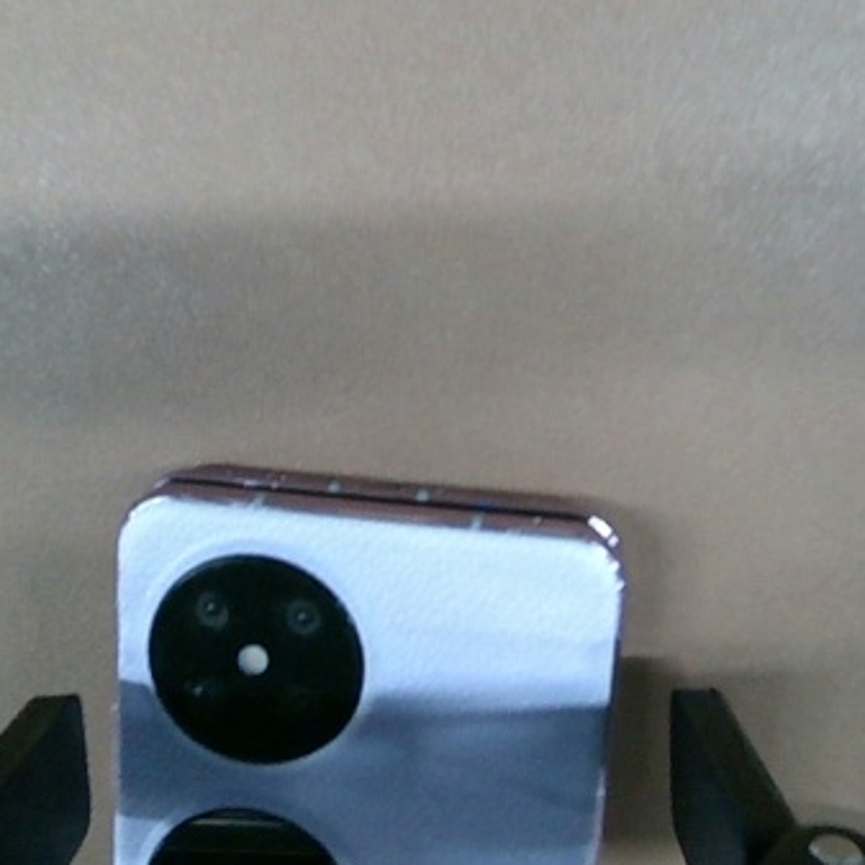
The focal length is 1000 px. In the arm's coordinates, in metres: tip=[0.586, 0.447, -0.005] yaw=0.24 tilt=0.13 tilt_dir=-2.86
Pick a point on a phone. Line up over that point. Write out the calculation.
Phone: pixel (370, 714)
Spot straight below the gripper: (379, 709)
Error right in the image: about 0.003 m
Error up in the image: about 0.012 m
Image right, in the arm's axes = (cos(yaw), sin(yaw)) = (cos(0.24), sin(0.24)) = (0.971, 0.238)
Image up, in the arm's axes = (-sin(yaw), cos(yaw)) = (-0.238, 0.971)
Move = error right * image right + error up * image up = 0.003 * (0.971, 0.238) + 0.012 * (-0.238, 0.971) = (0.000, 0.012) m
Target = tip + move = (0.586, 0.447) + (0.000, 0.012) = (0.586, 0.459) m
Length of the move = sqrt(0.000^2 + 0.012^2) = 0.012 m
Lined up before moving (within 0.02 m)? 0.012 < 0.02, so yes
